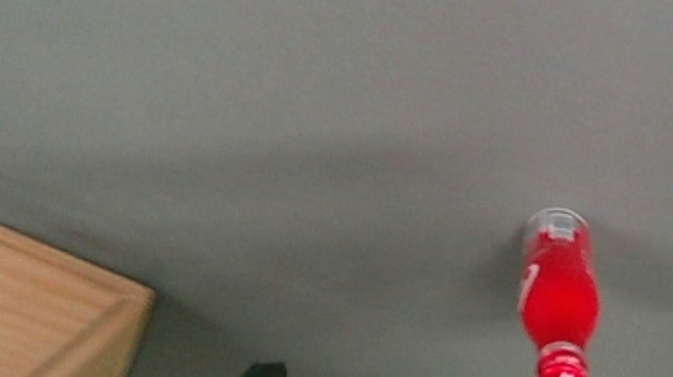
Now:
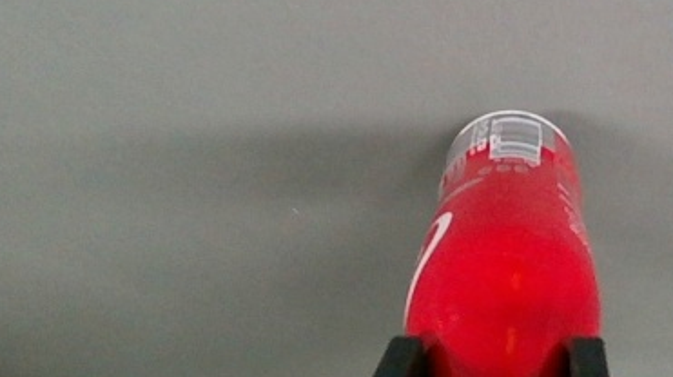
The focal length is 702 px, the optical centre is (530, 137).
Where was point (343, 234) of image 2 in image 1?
[470, 271]
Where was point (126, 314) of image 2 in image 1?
[337, 317]
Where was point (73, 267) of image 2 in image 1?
[310, 290]
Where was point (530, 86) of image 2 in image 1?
[579, 189]
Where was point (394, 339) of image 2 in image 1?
on the gripper
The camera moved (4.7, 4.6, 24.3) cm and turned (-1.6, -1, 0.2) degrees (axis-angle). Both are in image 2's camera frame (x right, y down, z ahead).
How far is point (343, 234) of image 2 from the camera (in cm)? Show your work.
In image 1: (470, 271)
Lens distortion: small
With the camera's turn undone = (470, 271) rotated by (1.6, 1, -0.2) degrees = (483, 251)
Shift in x = 483 − 343 = 140 px
Pixels from centre = 483 − 530 = -47 px
Depth = (focal length × move right − pixels from centre × move ahead) ÷ shift = (702 × 4.7 − (-47) × 24.3) ÷ 140 = (3299.4 − (-1142.1)) ÷ 140 = 4441.5 ÷ 140 = 31.7 cm
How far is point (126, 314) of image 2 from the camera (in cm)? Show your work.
In image 1: (337, 317)
Lens distortion: small
With the camera's turn undone = (337, 317) rotated by (1.6, 1, -0.2) degrees = (352, 296)
Shift in x = 352 − 126 = 226 px
Pixels from centre = 352 − 530 = -178 px
Depth = (focal length × move right − pixels from centre × move ahead) ÷ shift = (702 × 4.7 − (-178) × 24.3) ÷ 226 = (3299.4 − (-4325.4)) ÷ 226 = 7624.8 ÷ 226 = 33.7 cm
